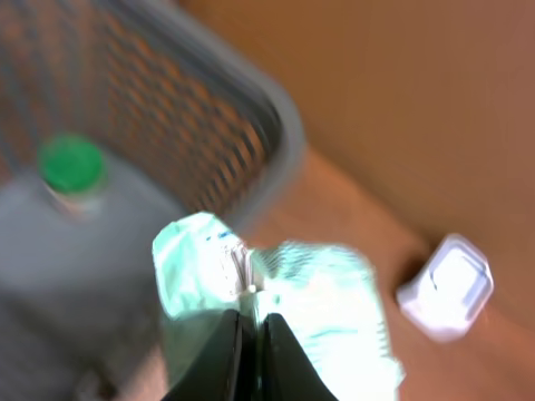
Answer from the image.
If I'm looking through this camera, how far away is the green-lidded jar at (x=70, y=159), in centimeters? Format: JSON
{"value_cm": 40.8}

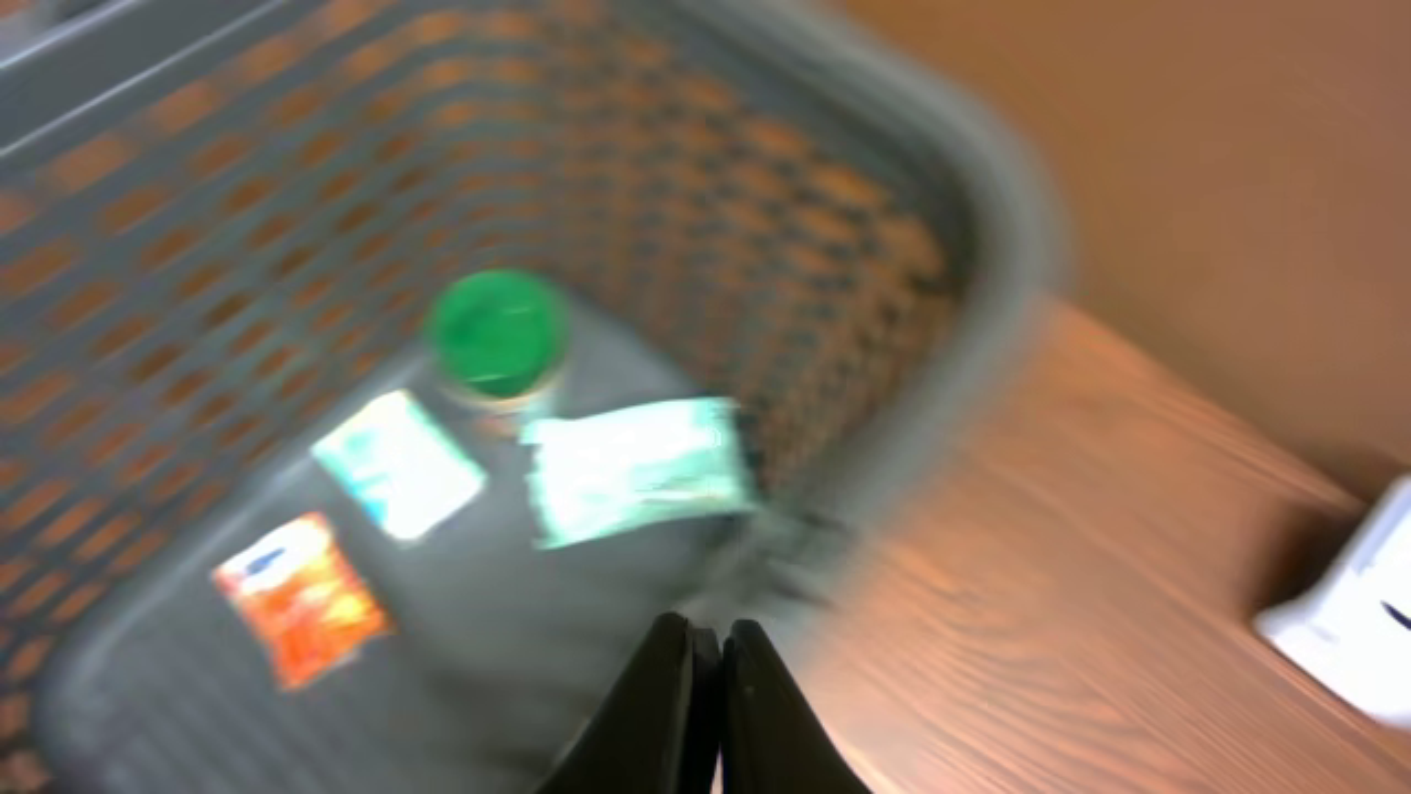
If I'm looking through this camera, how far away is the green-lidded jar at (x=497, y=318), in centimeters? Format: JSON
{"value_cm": 37.7}

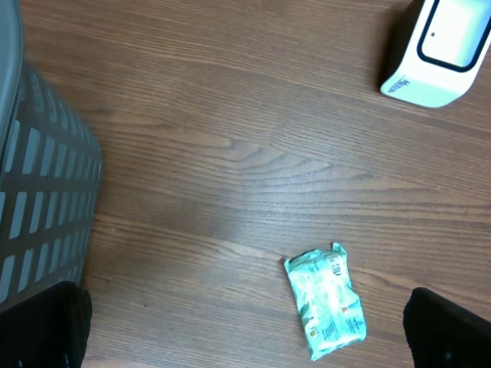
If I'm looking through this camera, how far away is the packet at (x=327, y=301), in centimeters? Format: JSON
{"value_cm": 38.6}

